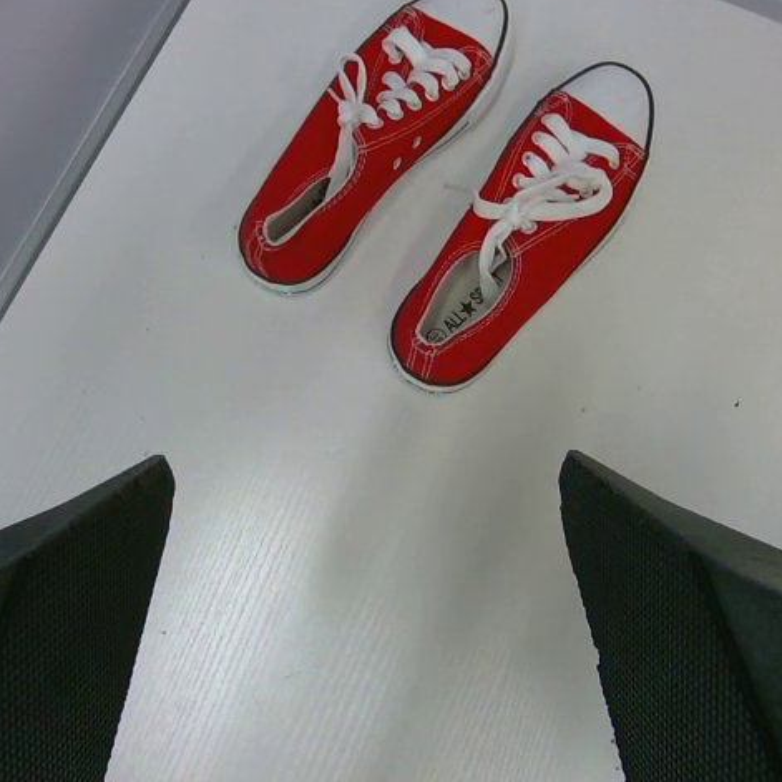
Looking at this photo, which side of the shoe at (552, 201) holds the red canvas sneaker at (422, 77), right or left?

Left

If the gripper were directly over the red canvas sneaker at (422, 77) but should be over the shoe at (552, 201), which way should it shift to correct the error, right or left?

Right

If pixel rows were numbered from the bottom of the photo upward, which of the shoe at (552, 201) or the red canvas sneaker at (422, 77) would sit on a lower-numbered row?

The shoe

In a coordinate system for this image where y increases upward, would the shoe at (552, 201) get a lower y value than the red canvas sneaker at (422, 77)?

Yes

